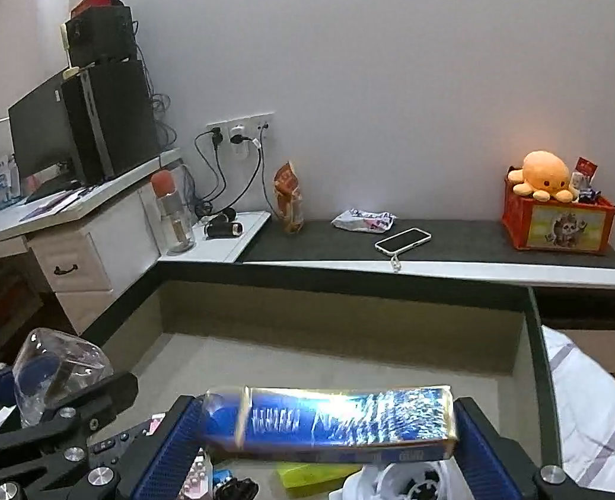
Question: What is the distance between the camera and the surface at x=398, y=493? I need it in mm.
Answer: Approximately 111 millimetres.

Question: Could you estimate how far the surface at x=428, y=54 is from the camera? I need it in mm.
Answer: The camera is 926 millimetres from the surface at x=428, y=54.

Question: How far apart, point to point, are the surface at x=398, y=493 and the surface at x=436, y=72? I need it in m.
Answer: They're about 1.094 metres apart.

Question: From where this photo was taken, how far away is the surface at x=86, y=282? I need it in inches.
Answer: Its depth is about 35.5 inches.

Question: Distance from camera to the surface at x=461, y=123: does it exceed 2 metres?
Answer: no

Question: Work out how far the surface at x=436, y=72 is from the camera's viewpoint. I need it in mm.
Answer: I'd estimate 944 millimetres.

